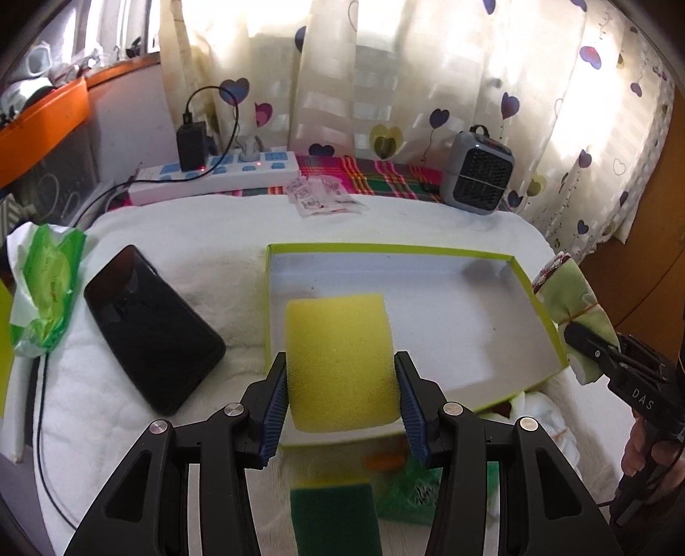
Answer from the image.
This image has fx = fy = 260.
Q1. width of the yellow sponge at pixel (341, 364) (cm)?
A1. Around 4.4 centimeters.

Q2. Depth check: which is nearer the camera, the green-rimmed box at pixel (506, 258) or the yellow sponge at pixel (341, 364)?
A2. The yellow sponge.

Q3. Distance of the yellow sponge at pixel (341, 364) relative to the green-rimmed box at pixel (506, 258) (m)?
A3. Around 0.264 meters.

